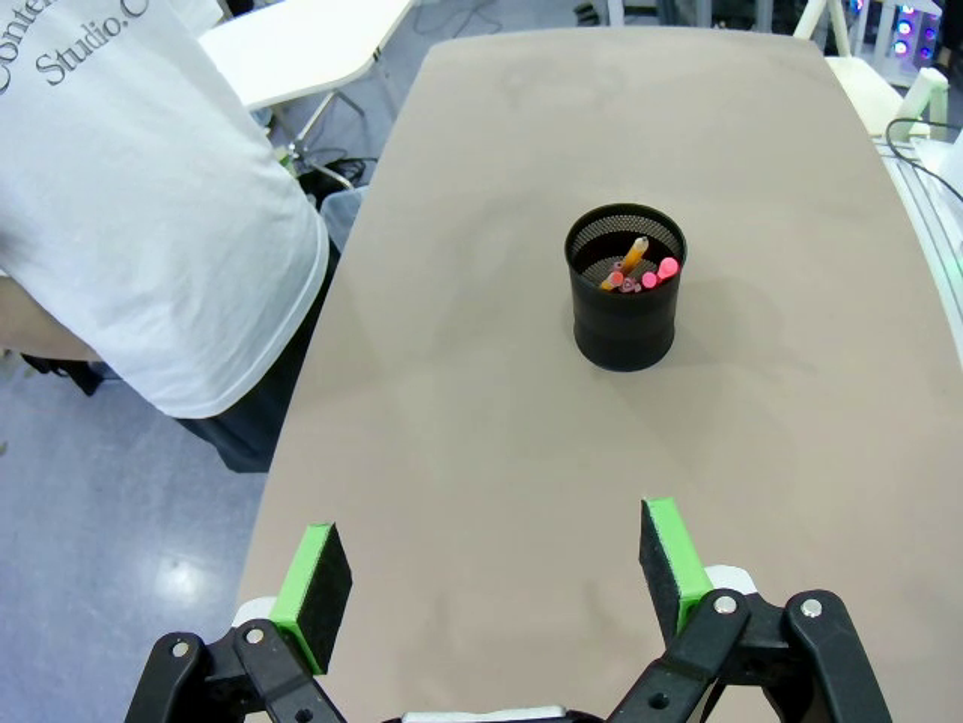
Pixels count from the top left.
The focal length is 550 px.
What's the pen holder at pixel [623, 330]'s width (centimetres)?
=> About 7.0 centimetres, judging by the image.
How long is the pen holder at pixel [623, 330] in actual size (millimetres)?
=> Probably 125 millimetres.
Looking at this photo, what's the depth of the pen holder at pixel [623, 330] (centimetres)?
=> 37.0 centimetres or so.
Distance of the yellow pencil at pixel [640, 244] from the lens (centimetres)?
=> Maybe 35.7 centimetres.
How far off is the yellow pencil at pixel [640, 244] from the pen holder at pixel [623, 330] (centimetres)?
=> That's roughly 6.1 centimetres.
